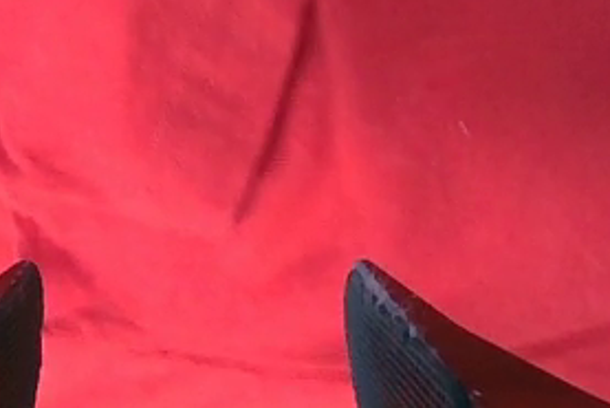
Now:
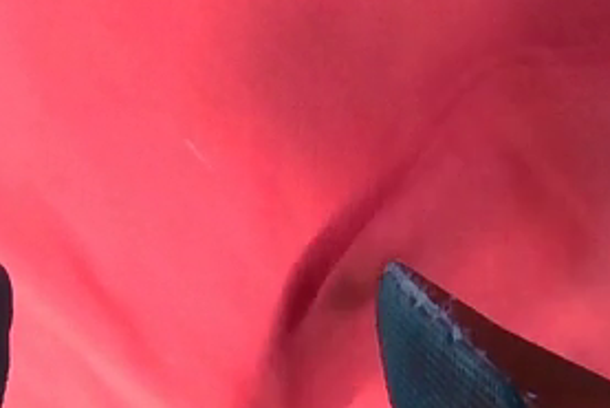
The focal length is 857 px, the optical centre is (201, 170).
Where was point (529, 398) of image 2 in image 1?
on the gripper
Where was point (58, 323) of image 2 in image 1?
out of view
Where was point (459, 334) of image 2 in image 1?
on the gripper
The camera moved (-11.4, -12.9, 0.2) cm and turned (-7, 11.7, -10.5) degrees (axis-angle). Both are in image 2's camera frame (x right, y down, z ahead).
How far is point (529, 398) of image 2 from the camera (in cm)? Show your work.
Same point in image 1: it moves with the camera, so can't triangulate
Depth by eye ≈ 8.8 cm
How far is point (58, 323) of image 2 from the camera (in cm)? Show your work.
Same point in image 1: out of view, so can't triangulate
Depth by eye ≈ 22.3 cm
